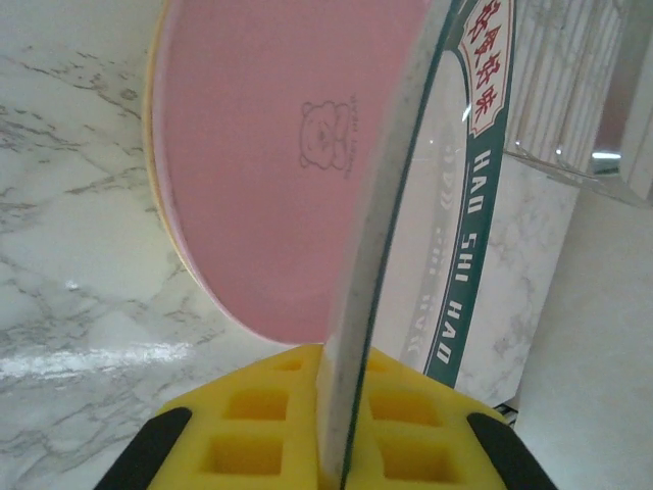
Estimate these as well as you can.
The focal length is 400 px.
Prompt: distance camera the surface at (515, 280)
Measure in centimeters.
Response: around 50.8 centimeters

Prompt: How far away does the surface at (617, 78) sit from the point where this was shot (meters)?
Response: around 0.225 meters

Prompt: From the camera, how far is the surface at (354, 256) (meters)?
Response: around 0.056 meters

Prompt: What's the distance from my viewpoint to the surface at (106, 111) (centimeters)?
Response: around 14.1 centimeters

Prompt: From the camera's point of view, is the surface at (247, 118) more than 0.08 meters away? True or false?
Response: true

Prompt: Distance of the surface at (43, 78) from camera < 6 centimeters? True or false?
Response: false

